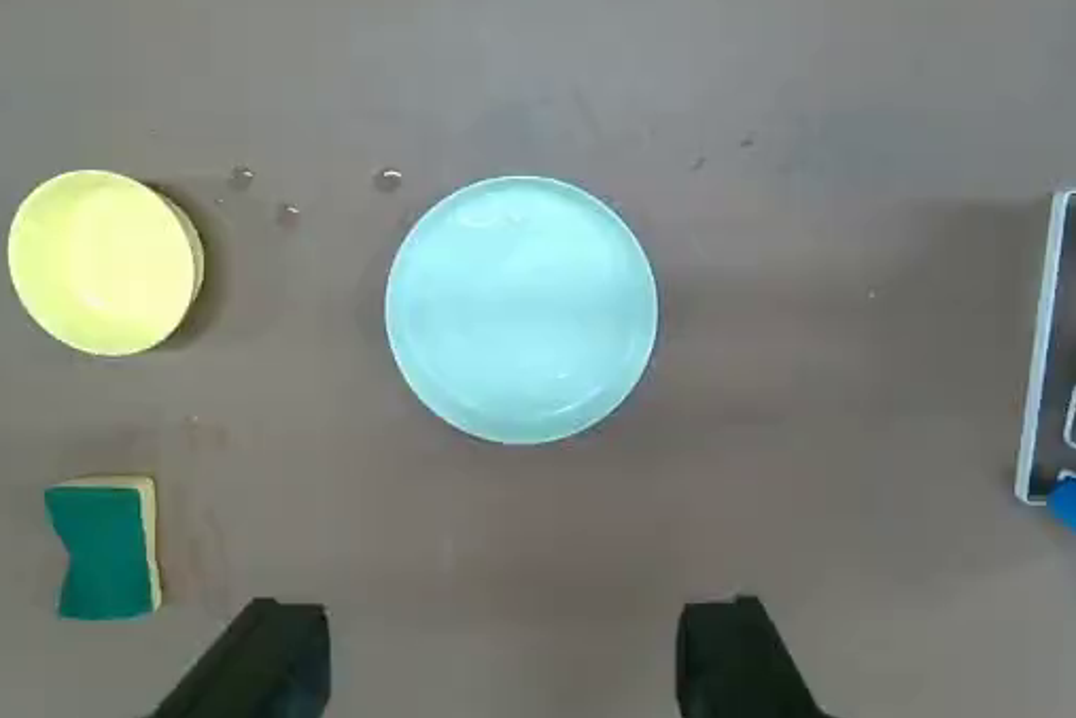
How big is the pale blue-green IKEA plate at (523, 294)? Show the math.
Actual size ≈ 18.5 cm
Opposite edges: (385, 310), (656, 310)
Apparent size = 656 - 385 = 271 px
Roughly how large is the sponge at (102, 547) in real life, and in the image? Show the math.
Actual size ≈ 10.8 cm
Opposite edges: (99, 476), (106, 619)
Apparent size = √((106 - 99)² + (619 - 476)²) = 143 px
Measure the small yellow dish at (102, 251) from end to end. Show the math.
Actual size ≈ 11.6 cm
Opposite edges: (57, 339), (145, 186)
Apparent size = √((145 - 57)² + (339 - 186)²) = 177 px
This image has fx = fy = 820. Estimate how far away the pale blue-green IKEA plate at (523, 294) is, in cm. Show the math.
Distance = focal length · actual size / apparent size = 820 · 18.5 / 271 = 56.0 cm
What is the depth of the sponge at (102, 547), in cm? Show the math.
Distance = focal length · actual size / apparent size = 820 · 10.8 / 143 = 61.9 cm
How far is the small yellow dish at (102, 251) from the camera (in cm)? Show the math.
Distance = focal length · actual size / apparent size = 820 · 11.6 / 177 = 53.7 cm
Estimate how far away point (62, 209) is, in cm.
53.4
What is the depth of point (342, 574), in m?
0.621
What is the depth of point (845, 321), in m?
0.577
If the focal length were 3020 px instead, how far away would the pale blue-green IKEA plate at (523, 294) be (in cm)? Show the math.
Distance = focal length · actual size / apparent size = 3020 · 18.5 / 271 = 206.2 cm
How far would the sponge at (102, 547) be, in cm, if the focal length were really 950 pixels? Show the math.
Distance = focal length · actual size / apparent size = 950 · 10.8 / 143 = 71.7 cm
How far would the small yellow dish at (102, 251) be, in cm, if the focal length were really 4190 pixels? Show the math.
Distance = focal length · actual size / apparent size = 4190 · 11.6 / 177 = 274.6 cm
